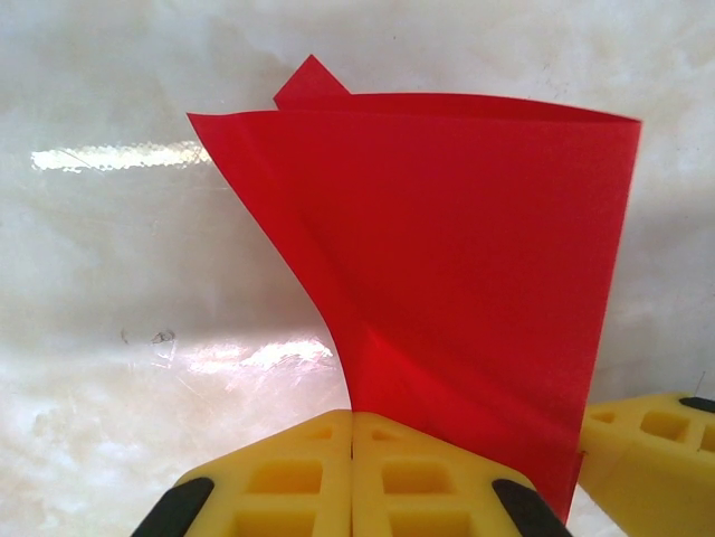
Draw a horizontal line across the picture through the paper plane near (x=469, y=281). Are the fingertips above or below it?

below

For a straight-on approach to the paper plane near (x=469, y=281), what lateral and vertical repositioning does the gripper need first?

2.5 cm to the right, 2.8 cm up

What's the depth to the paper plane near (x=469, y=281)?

9.7 cm

